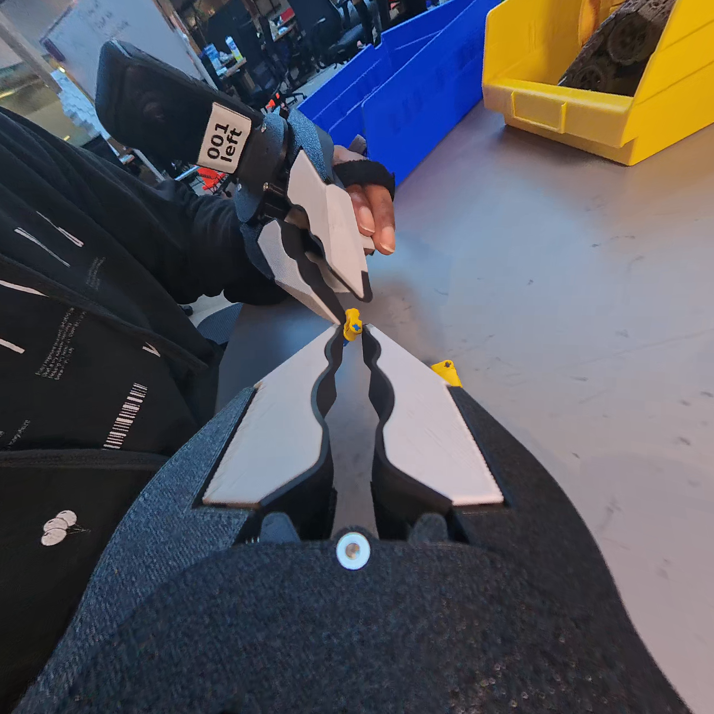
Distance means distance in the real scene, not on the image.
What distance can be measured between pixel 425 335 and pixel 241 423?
0.181 m

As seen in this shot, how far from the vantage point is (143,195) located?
337mm

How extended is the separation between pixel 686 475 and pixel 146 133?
1.055 feet

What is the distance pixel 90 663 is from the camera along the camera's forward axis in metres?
0.041

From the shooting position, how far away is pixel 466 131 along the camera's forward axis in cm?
40.2

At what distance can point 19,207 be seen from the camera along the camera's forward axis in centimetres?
22.4

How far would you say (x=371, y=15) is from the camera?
7.784 ft

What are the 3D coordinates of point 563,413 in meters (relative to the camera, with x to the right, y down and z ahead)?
(0.114, 0.031, 0.165)

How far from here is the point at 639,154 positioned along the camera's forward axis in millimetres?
236

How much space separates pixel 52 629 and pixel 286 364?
0.229 m

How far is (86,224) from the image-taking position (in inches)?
10.46

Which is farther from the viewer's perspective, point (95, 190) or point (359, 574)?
point (95, 190)

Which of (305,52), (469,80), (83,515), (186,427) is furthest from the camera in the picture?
(305,52)

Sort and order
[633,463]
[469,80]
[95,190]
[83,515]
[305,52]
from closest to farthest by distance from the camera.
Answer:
[633,463] < [83,515] < [95,190] < [469,80] < [305,52]

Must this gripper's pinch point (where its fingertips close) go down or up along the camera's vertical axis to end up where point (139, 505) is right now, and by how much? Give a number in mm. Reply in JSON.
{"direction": "down", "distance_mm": 45}

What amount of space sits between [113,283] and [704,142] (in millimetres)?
491

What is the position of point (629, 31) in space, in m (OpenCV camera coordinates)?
(0.220, -0.263, 0.242)

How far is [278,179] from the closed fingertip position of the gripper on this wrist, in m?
0.120

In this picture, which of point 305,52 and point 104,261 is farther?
point 305,52

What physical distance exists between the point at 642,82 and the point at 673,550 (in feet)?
0.893

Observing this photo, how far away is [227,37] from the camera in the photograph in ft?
11.531

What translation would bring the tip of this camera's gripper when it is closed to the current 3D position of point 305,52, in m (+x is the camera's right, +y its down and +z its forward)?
(-0.762, -4.449, 4.245)

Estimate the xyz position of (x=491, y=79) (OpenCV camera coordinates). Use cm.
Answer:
(15.0, -31.0, 33.4)

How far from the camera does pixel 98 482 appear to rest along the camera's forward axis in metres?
0.194

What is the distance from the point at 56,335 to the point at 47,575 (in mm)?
144

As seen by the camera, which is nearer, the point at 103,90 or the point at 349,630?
the point at 349,630

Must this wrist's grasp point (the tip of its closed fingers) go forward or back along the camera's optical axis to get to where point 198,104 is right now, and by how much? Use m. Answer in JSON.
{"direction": "forward", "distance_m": 0.024}
